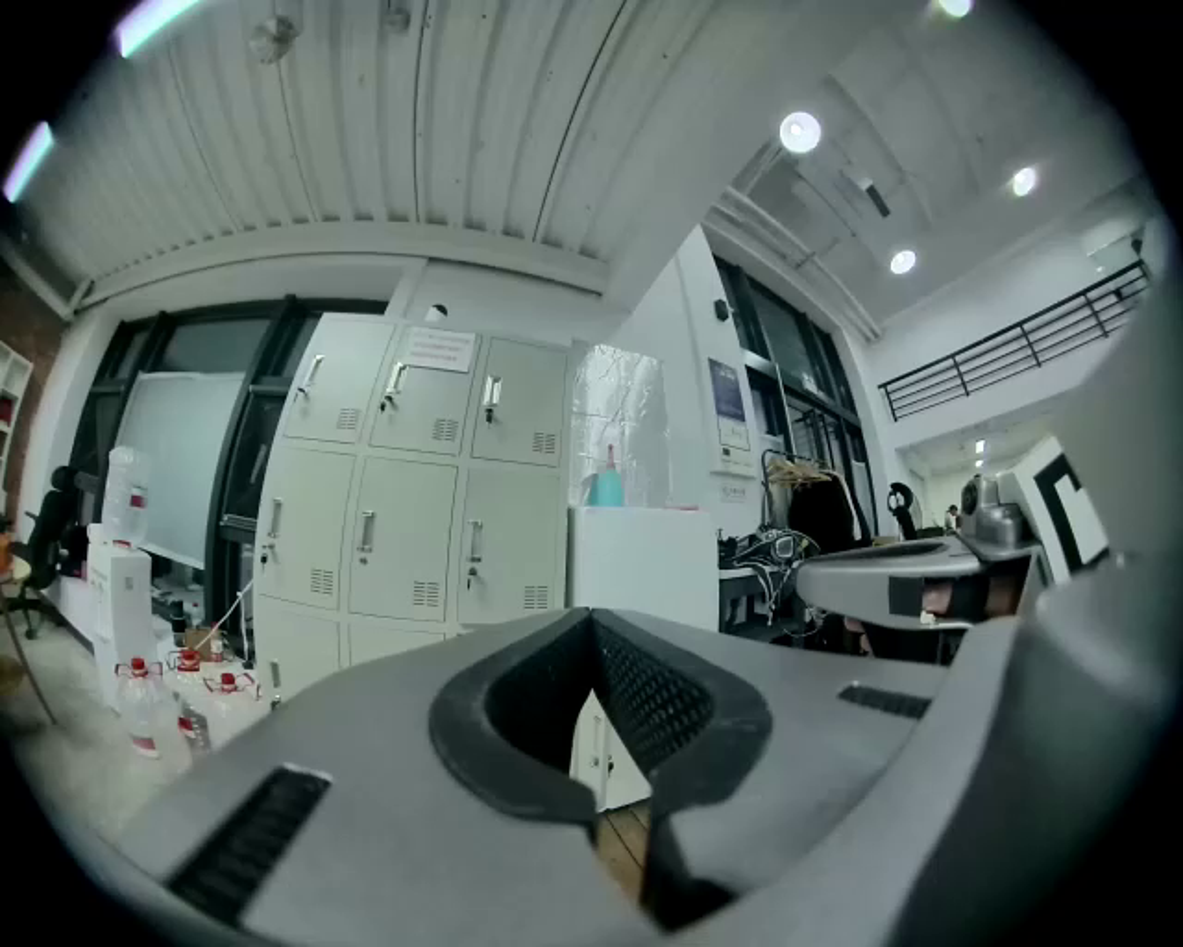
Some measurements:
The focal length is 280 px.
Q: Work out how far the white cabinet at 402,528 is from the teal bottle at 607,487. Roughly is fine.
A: About 597 mm apart.
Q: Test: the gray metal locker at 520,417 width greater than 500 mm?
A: no
